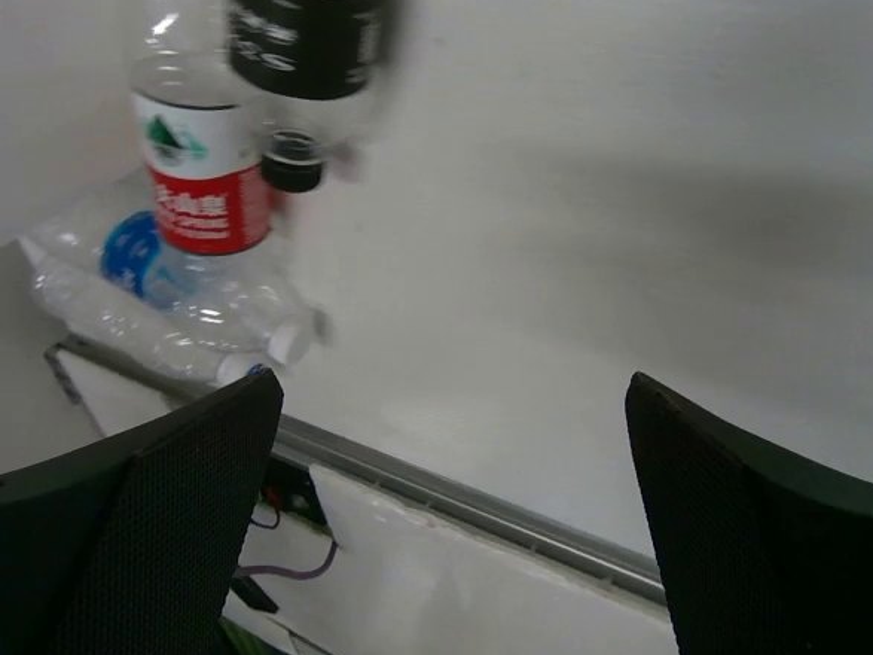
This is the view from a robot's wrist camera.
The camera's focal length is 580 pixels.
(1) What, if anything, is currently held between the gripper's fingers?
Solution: Nothing; the gripper is empty.
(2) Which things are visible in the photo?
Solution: Several clear plastic bottles with differing labels, a pale flat surface with a metallic edge strip, some cables, and two dark gripper fingers are visible.
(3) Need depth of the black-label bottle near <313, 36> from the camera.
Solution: It's roughly 22 centimetres from the lens.
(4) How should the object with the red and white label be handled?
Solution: It should be grasped gently around its sides, as its thin plastic may deform under excessive pressure.
